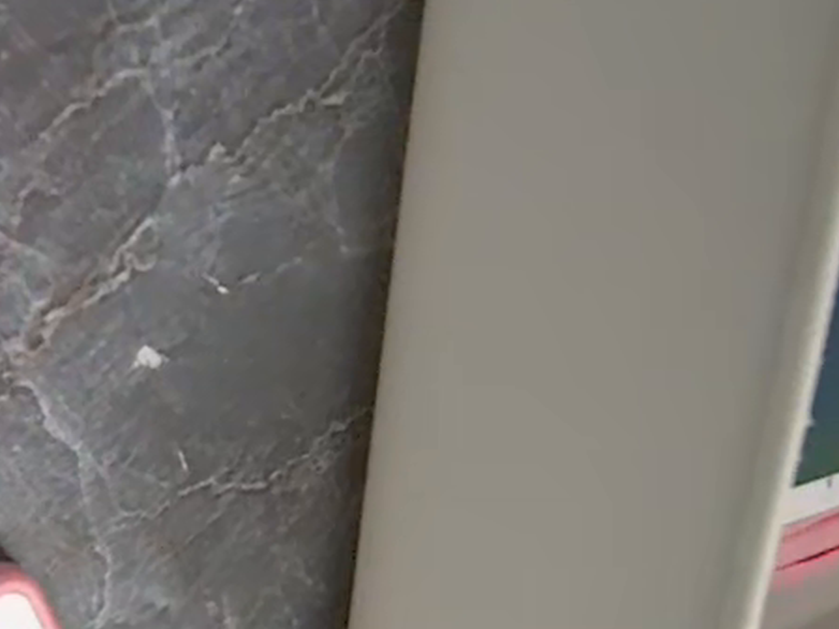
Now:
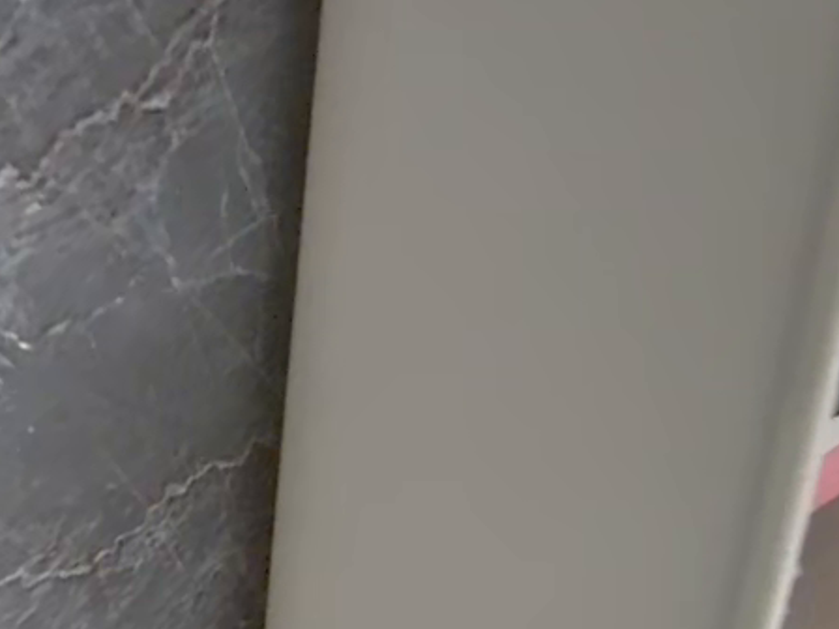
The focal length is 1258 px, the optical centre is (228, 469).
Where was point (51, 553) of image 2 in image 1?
[237, 466]
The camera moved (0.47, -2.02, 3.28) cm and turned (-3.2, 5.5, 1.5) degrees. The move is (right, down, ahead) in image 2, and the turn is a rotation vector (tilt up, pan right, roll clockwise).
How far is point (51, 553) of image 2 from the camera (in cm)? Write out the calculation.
In image 1: (237, 466)
Lens distortion: small
Without the rotation = (237, 466) rotated by (3.2, -5.5, -1.5) degrees = (115, 397)
Shift in y = 397 - 553 = -156 px
Pixels from centre = 397 - 469 = -72 px
Depth = (focal length * move down - pixels from centre * move ahead) / shift = (1258 * (-2.02) - (-72) * 3.28) / (-156) = (-2541.16 - (-236.16)) / (-156) = -2305 / (-156) = 14.8 cm
